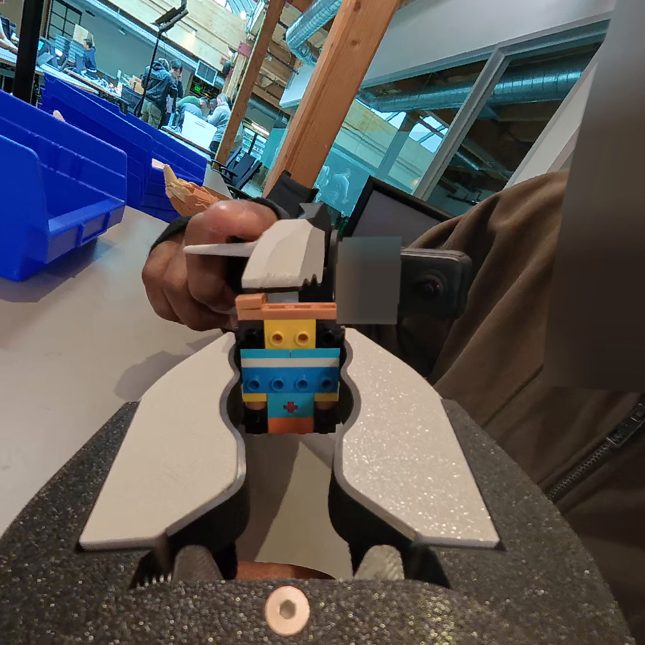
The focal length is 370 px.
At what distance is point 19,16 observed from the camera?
4.652m

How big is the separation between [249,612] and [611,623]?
0.051 metres

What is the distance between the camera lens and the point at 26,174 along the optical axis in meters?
0.240

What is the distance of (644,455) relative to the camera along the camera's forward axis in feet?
0.735

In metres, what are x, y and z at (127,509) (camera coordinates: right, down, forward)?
(-0.036, 0.034, 0.061)

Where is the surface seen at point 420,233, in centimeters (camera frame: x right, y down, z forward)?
(24.5, -22.4, 100.4)

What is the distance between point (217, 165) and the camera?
499.5cm

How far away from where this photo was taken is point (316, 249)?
0.565 ft

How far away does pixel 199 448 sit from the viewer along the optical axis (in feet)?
0.246

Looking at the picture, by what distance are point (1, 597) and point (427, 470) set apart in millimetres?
75

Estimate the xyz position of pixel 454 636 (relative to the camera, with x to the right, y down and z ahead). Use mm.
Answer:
(17, 41, 45)

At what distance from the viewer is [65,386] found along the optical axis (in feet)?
0.684

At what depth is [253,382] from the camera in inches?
4.53

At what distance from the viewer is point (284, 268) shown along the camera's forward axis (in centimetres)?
13.1
